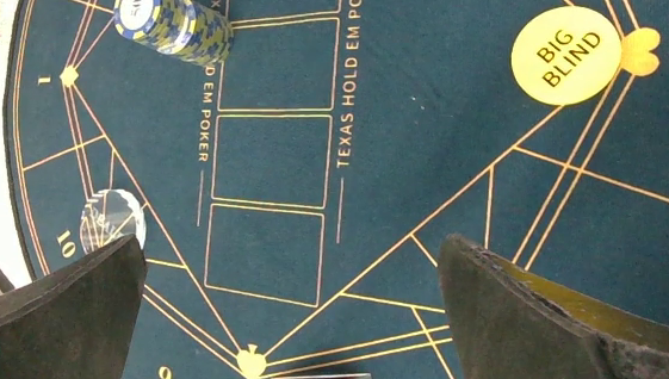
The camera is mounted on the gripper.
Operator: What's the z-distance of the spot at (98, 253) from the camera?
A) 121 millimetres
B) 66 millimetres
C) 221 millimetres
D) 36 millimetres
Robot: A
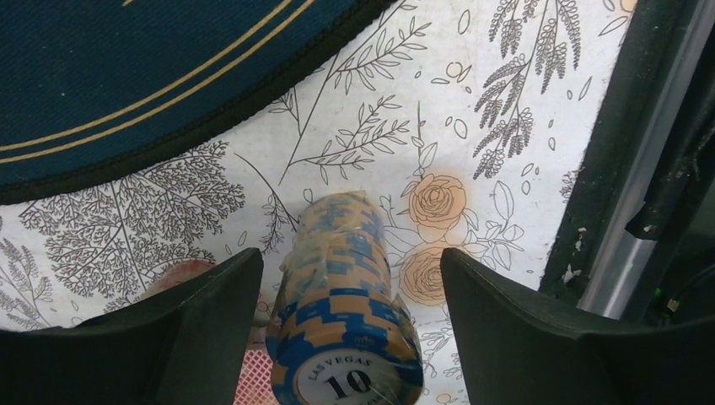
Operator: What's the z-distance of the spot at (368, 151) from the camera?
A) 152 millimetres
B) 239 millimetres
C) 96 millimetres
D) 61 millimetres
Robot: A
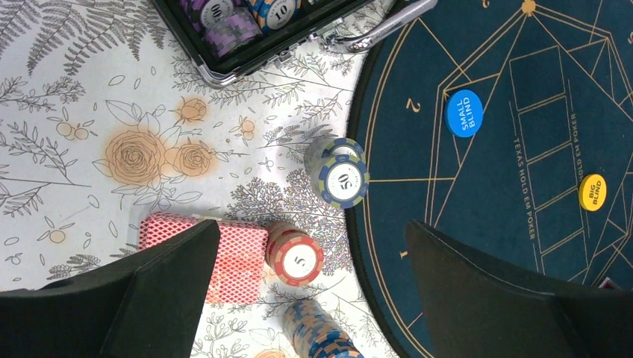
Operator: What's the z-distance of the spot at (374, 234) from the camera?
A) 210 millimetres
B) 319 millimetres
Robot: B
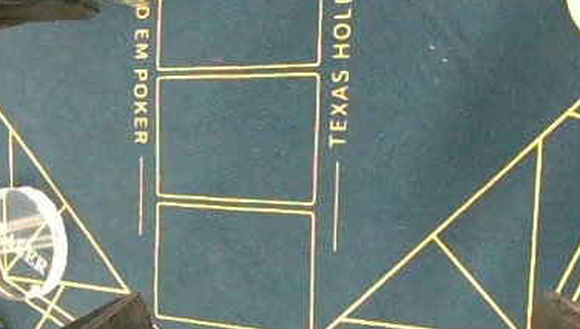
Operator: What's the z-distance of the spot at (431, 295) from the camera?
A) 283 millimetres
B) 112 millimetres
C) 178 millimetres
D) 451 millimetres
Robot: A
